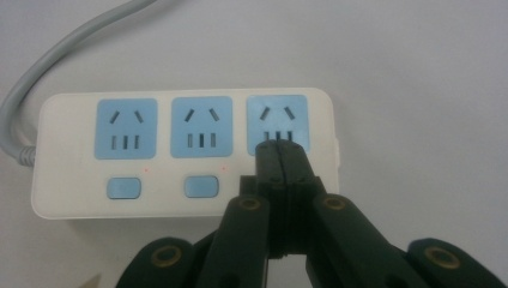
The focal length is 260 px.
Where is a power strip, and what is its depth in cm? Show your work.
Location: (145, 153)
Edge pixels: (37, 156), (338, 150)
Span in the image = √((338 − 37)² + (156 − 150)²) = 301 px
True span ≈ 16.5 cm
Depth = focal length × true span / span in the image = 260 × 16.5 / 301 = 14.3 cm
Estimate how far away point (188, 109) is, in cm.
14.6
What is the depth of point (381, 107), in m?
0.178
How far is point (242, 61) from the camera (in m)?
0.183
